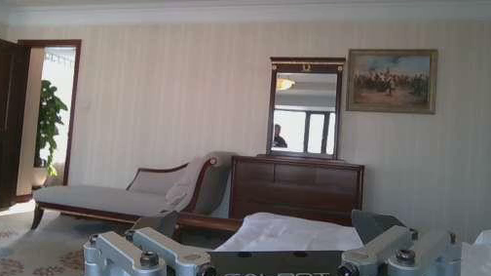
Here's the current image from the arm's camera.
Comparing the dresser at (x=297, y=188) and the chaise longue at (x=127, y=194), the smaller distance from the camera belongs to the dresser.
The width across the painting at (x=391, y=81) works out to 79 cm.
